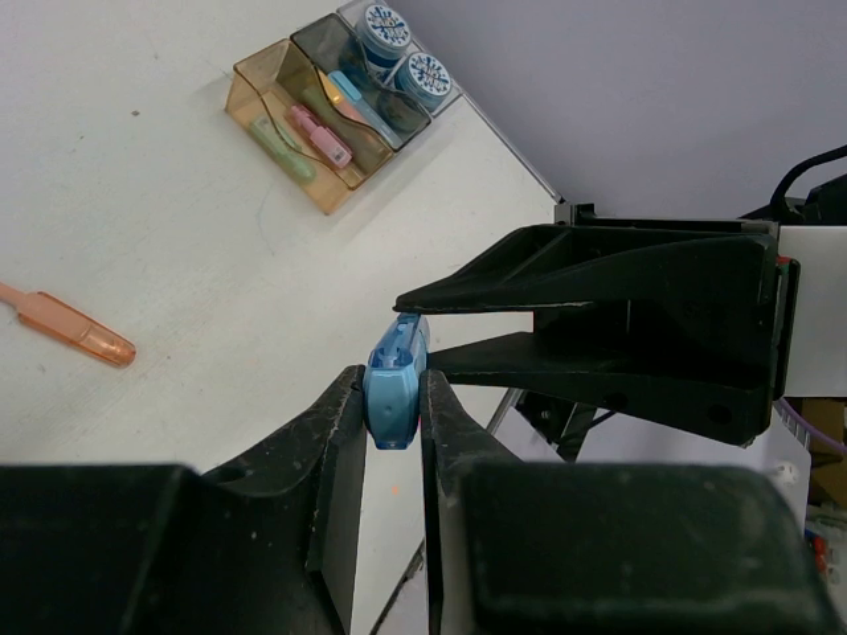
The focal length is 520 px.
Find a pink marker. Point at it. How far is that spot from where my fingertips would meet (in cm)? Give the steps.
Where the fingertips would meet: pixel (394, 381), depth ≈ 14.9 cm
Pink marker: pixel (322, 138), depth ≈ 56.6 cm
Forward = object depth - fingertip depth = 56.6 - 14.9 = 41.7 cm
Right of the fingertips ≈ -9.4 cm
Down from the fingertips ≈ -21.8 cm
Straight-line distance = √(forward² + right² + down²) = √(41.7² + (-9.4)² + (-21.8)²) = 48.0 cm
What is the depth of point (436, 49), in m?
0.771
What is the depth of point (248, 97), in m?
0.531
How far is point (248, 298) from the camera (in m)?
0.492
